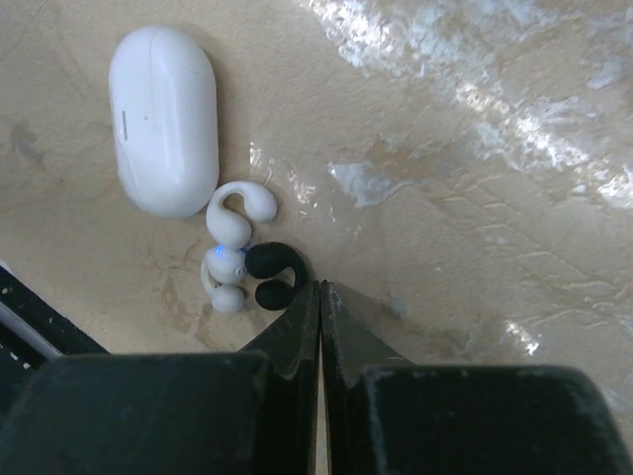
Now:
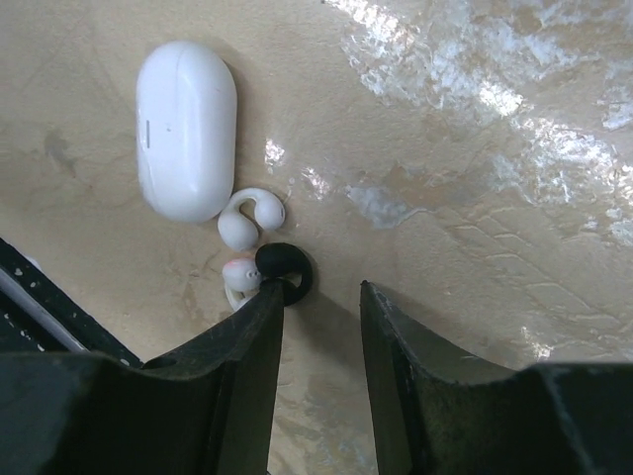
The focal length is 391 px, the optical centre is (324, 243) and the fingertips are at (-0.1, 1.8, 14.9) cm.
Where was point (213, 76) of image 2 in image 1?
[187, 58]
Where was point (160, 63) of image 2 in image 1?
[132, 48]
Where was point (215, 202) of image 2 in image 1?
[200, 193]
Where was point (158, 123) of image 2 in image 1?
[135, 112]
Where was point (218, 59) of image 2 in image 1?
[191, 40]
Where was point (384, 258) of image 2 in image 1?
[371, 237]
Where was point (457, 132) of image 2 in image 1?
[439, 100]
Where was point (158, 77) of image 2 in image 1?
[131, 63]
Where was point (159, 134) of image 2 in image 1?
[137, 124]
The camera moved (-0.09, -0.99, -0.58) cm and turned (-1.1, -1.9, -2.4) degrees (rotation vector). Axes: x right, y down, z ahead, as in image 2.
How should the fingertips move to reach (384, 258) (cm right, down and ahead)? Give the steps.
In image 1: (371, 237)
Lens distortion: small
Corrected for the turn = (371, 237) rotated by (1.1, 1.9, 2.4) degrees = (385, 232)
Disparity in y = 232 − 258 = -26 px
Pixels from centre = 232 − 243 = -11 px
Depth = (focal length × move down − pixels from centre × move ahead) ÷ disparity = (391 × (-0.99) − (-11) × (-0.58)) ÷ (-26) = (-387.09 − 6.38) ÷ (-26) = -393.47 ÷ (-26) = 15.1 cm
Right of the camera = (x − centre x) × depth ÷ focal length = (384 − 324) × 15.1 ÷ 391 = 2.3 cm
Down from the camera = (y − centre y) × depth ÷ focal length = (258 − 243) × 15.1 ÷ 391 = 0.6 cm
From the fingertips = (right, down, depth) − fingertips = (2.3, 0.6, 15.1) − (-0.1, 1.8, 14.9) = (2.4, -1.2, 0.2) cm
Is that point where the fingertips would close? maybe
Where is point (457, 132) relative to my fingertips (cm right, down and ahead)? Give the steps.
In image 1: (439, 100)
Lens distortion: small
Corrected for the turn = (439, 100) rotated by (1.1, 1.9, 2.4) degrees = (460, 95)
Disparity in y = 95 − 132 = -37 px
Pixels from centre = 95 − 243 = -148 px
Depth = (focal length × move down − pixels from centre × move ahead) ÷ disparity = (391 × (-0.99) − (-148) × (-0.58)) ÷ (-37) = (-387.09 − 85.84) ÷ (-37) = -472.93 ÷ (-37) = 12.8 cm
Right of the camera = (x − centre x) × depth ÷ focal length = (457 − 324) × 12.8 ÷ 391 = 4.4 cm
Down from the camera = (y − centre y) × depth ÷ focal length = (132 − 243) × 12.8 ÷ 391 = -3.6 cm
From the fingertips = (right, down, depth) − fingertips = (4.4, -3.6, 12.8) − (-0.1, 1.8, 14.9) = (4.5, -5.4, -2.1) cm
Is that point where the fingertips would close? no
